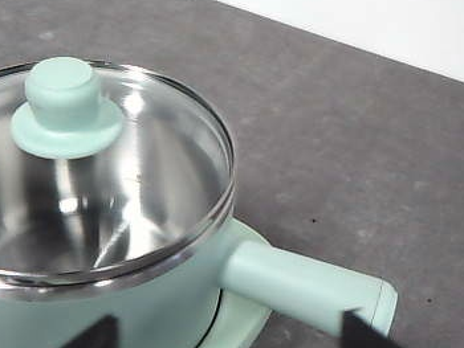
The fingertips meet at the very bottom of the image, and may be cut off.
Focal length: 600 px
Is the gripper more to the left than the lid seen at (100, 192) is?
No.
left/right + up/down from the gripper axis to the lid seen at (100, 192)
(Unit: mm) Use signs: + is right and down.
[-56, 23]
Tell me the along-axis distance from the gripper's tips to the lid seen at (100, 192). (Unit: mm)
138
